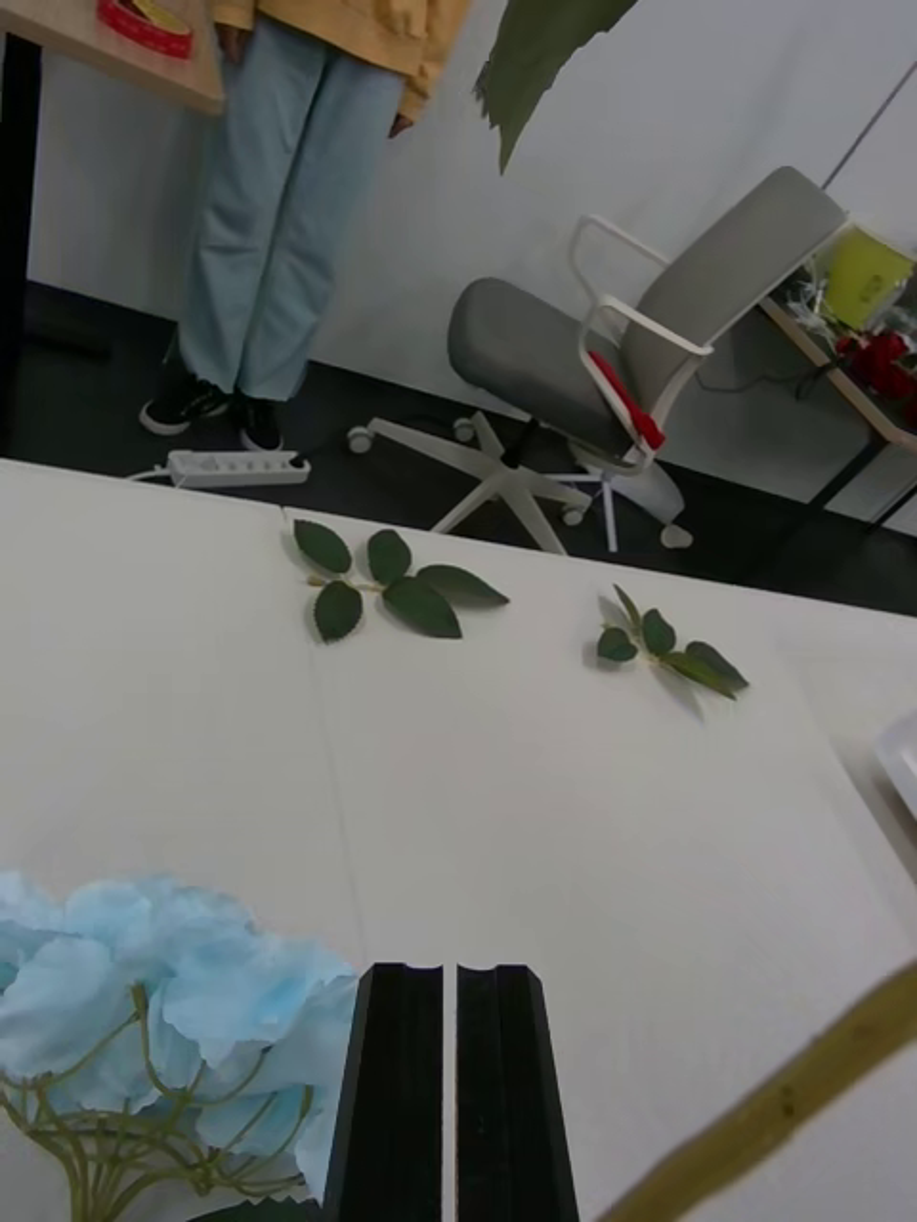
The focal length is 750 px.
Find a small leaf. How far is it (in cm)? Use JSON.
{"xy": [419, 604], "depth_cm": 48.1}
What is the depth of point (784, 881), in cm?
47.8
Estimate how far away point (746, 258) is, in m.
1.484
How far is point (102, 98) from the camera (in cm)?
148.2
